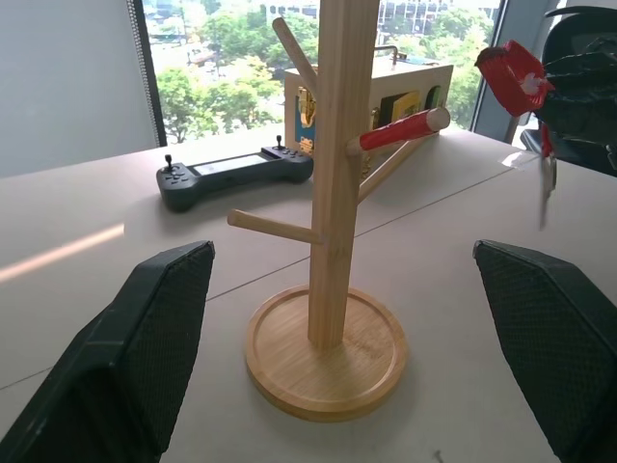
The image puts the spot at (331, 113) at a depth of 0.190 m.
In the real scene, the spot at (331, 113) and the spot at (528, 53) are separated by 0.088 m, point to point.
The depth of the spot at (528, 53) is 0.155 m.
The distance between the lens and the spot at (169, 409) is 0.072 m.
